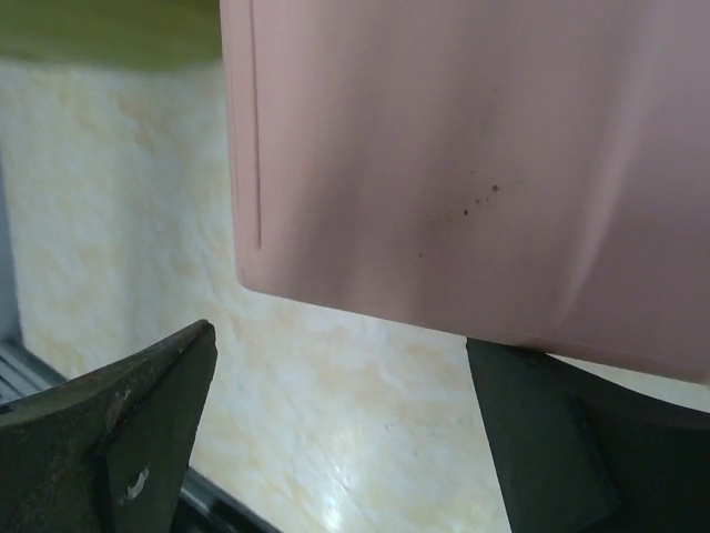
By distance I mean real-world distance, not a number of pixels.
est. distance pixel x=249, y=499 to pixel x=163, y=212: 21.7 centimeters
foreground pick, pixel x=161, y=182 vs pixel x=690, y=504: pixel x=690, y=504
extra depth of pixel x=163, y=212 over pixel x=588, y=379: 20.4 centimeters
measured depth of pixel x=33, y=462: 6.2 centimeters
